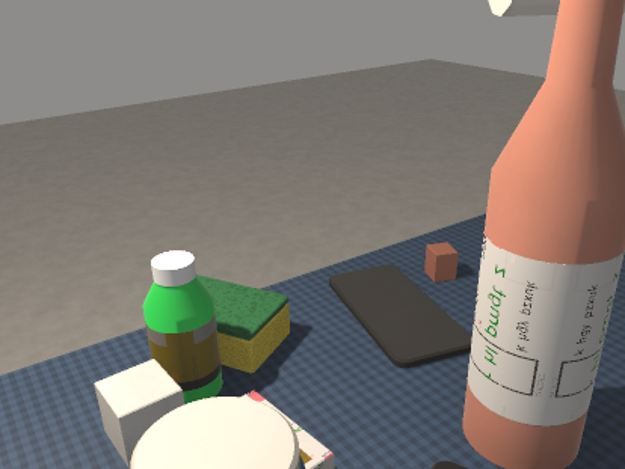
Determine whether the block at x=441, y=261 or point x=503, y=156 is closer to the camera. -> Point x=503, y=156.
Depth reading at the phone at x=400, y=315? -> 541 mm.
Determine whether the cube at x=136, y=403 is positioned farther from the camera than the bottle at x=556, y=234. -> Yes.
